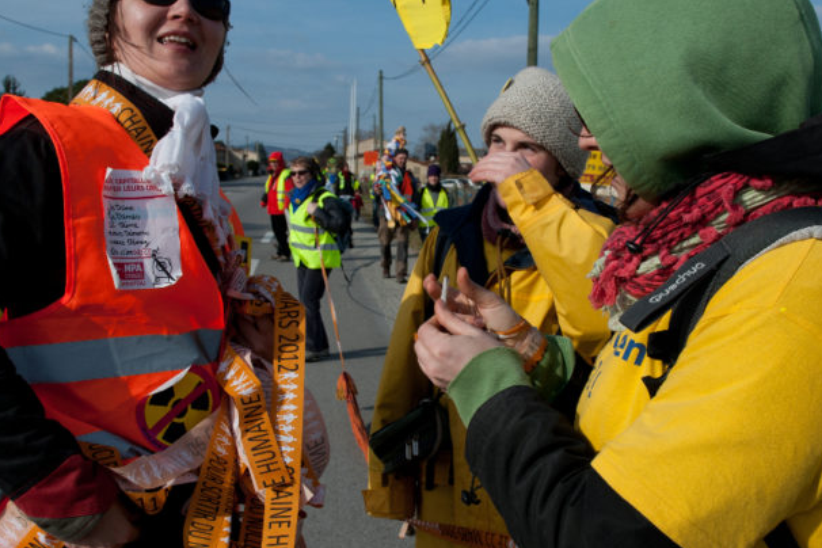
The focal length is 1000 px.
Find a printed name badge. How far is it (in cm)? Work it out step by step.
Position in the image: (140, 232)
Edge pixels: (125, 171), (152, 289)
Size in the image = √((152 - 125)² + (289 - 171)²) = 121 px
Physical size ≈ 15.9 cm
Distance from the camera = focal length × physical size / size in the image = 1000 × 15.9 / 121 = 131.4 cm
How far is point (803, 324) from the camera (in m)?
0.910
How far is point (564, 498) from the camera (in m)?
0.979
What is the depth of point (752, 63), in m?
1.038
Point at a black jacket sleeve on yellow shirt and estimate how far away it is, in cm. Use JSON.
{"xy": [575, 516], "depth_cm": 95.9}
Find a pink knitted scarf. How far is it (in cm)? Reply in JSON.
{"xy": [681, 235], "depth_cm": 109.0}
